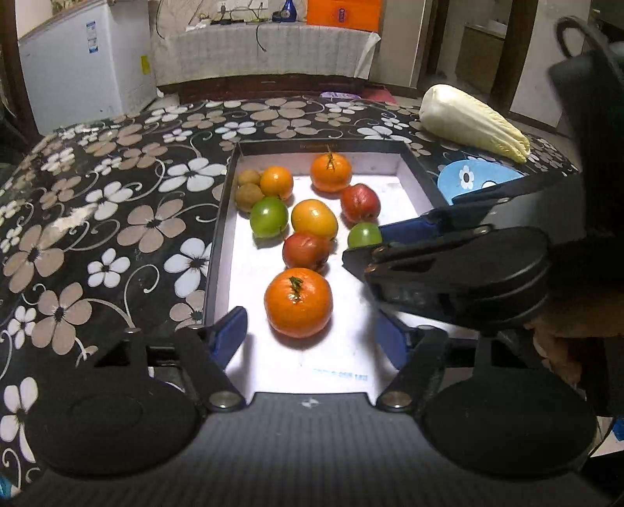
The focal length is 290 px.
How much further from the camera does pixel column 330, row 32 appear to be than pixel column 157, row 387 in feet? 4.1 feet
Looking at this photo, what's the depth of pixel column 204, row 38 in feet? 4.1 feet
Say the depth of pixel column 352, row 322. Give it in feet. 0.6 feet
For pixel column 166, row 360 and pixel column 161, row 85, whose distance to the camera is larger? pixel column 161, row 85
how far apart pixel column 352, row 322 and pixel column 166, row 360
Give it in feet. 0.4 feet
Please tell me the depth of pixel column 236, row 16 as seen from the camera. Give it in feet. 4.8 feet
